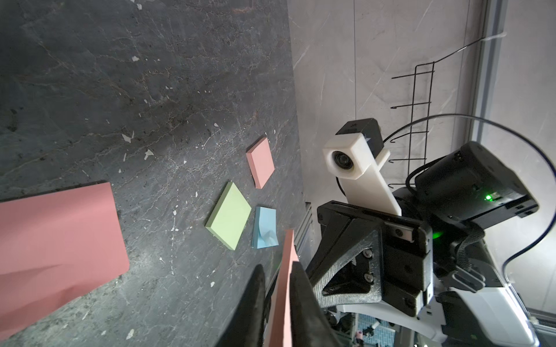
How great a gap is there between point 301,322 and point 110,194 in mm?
191

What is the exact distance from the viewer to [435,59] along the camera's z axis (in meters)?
0.51

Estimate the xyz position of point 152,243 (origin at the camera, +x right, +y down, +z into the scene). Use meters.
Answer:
(-0.134, 0.078, 0.208)

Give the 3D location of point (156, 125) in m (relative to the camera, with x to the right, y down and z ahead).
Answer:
(-0.130, -0.041, 0.210)

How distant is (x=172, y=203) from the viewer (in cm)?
23.0

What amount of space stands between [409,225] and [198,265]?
0.25 metres

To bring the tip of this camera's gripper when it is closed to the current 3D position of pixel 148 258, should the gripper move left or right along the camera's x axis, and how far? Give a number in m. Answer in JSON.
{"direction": "left", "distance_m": 0.136}

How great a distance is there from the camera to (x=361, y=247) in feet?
0.47

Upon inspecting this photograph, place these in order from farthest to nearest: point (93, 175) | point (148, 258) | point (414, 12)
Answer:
point (414, 12) → point (148, 258) → point (93, 175)

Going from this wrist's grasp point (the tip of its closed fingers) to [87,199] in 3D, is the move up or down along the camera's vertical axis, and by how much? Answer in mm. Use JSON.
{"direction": "up", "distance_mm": 25}

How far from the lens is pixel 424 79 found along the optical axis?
530mm

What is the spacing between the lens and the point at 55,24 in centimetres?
14.2

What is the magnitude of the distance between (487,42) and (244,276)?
2.339ft

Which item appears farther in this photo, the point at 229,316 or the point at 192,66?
the point at 229,316

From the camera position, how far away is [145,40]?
198 millimetres

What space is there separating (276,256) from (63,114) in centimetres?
46.5

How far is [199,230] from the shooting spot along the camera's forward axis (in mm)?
267

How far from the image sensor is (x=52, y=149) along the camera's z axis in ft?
0.46

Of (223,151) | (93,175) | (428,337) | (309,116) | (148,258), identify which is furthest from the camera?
(309,116)

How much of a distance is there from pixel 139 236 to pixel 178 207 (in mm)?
49

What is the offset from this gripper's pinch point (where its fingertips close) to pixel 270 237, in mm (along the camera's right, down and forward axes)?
(-15, 93, 320)

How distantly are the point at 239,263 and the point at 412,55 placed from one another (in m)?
0.65

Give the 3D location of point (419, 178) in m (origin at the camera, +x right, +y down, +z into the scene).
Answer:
(0.146, 0.012, 0.200)

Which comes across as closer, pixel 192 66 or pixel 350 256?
pixel 350 256

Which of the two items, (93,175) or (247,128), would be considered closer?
(93,175)

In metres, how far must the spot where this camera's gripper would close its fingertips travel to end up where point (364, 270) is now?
0.10

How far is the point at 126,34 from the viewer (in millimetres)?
183
